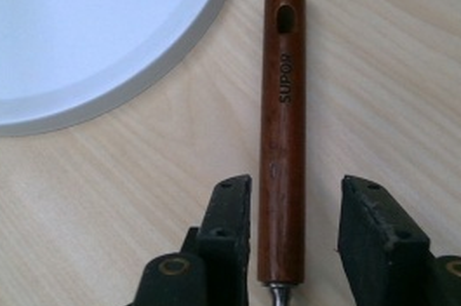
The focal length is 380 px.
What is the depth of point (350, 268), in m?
0.10
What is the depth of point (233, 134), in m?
0.16
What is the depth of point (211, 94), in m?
0.17
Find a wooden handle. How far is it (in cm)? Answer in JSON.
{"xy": [282, 68], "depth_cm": 14.8}
